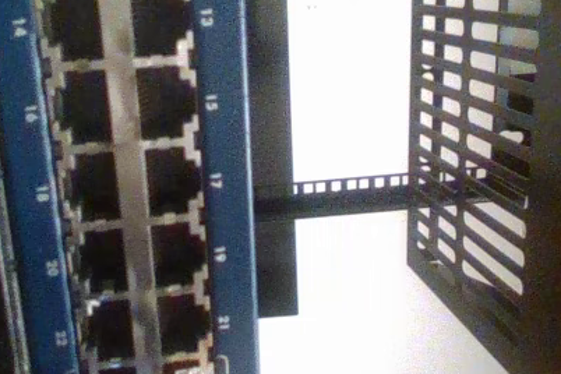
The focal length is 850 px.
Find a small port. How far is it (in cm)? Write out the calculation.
Pixel: (173, 177)
Endpoints: (171, 149), (176, 212)
Span in pixels = √((176 - 171)² + (212 - 149)²) = 63 px
Physical span ≈ 1.2 cm
Distance = focal length × physical span / span in pixels = 850 × 1.2 / 63 = 16.2 cm
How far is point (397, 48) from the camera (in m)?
2.85
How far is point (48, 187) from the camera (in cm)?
15.2
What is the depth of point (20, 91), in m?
0.15
